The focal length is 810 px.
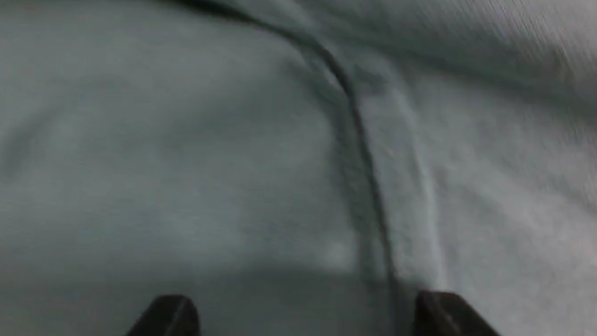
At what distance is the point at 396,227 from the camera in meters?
0.123

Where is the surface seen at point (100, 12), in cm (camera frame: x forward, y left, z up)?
(11.7, 2.9, 2.3)

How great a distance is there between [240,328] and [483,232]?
0.040 m

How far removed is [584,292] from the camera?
12.7 cm

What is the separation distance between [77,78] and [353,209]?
45 mm

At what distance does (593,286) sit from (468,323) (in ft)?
0.111

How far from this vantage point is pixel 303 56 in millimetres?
120

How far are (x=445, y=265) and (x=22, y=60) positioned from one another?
70mm

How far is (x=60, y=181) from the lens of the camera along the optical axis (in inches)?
4.66

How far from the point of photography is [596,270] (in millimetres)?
127

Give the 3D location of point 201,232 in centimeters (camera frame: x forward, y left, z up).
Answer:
(12.1, 1.4, -1.0)

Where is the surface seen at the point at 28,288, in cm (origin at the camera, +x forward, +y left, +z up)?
(11.9, 4.0, -1.8)

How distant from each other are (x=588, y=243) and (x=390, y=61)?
0.135 ft

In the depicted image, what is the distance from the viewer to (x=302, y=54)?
120 millimetres

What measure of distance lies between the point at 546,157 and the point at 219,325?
2.19 inches

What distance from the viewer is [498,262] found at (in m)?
0.125

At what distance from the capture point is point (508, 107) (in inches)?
4.86

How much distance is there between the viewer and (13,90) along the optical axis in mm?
117
